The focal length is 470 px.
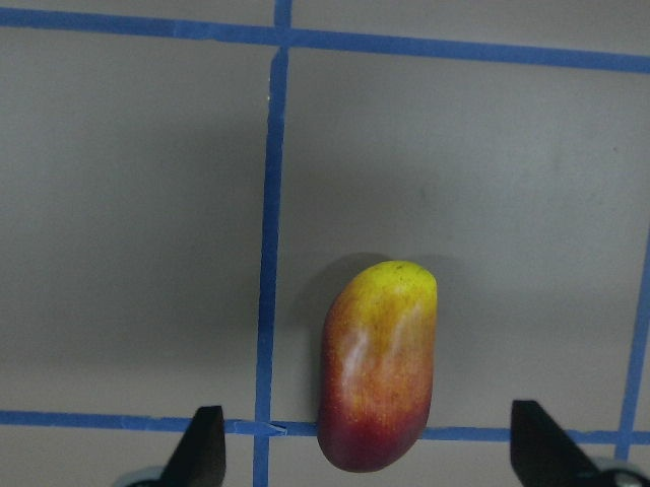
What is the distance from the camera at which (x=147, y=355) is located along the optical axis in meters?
0.273

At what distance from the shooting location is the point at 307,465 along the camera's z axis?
0.288 meters

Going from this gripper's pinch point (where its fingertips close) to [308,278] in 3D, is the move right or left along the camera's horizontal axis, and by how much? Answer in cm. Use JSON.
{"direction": "left", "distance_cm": 2.4}

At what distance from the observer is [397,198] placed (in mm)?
264

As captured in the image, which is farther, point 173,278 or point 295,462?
point 295,462

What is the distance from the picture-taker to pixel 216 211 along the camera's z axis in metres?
0.262

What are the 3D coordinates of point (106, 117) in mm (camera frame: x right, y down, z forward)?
(-119, -69, 252)

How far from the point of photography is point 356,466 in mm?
254

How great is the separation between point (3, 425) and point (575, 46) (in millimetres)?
391

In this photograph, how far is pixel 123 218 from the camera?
26.1cm

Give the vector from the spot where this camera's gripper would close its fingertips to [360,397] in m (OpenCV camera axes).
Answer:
(0.004, 0.021, 0.082)

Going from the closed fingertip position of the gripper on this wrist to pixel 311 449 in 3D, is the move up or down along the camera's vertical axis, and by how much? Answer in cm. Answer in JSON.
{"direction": "down", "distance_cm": 6.8}

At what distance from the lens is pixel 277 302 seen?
0.272 metres

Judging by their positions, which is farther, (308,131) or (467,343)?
(467,343)

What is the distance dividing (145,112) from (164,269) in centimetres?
8.6

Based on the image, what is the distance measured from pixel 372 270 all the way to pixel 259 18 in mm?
146

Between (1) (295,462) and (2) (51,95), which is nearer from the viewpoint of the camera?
(2) (51,95)

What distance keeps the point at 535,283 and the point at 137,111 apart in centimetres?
24.5

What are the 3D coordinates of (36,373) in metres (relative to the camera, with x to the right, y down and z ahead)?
(-0.169, 0.074, 0.272)

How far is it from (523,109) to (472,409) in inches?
7.05

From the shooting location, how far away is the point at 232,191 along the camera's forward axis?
26.1cm

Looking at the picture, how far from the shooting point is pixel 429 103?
25.7 cm

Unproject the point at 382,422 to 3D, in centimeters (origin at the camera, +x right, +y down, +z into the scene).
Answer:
(2.8, 9.2, 24.3)

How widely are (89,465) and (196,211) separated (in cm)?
16.7

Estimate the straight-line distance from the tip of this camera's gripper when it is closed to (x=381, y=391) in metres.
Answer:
0.083
